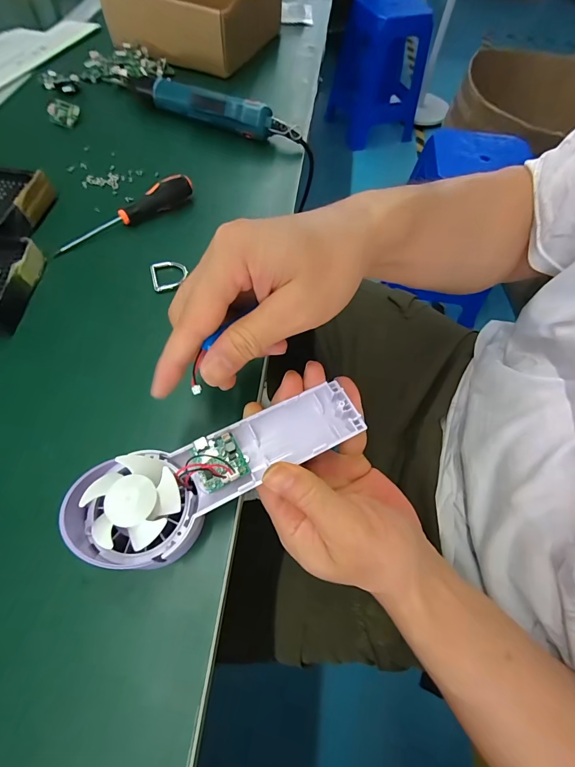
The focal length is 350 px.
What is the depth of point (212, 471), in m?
0.196
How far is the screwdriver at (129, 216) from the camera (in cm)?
33.9
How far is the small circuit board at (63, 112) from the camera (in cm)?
42.4
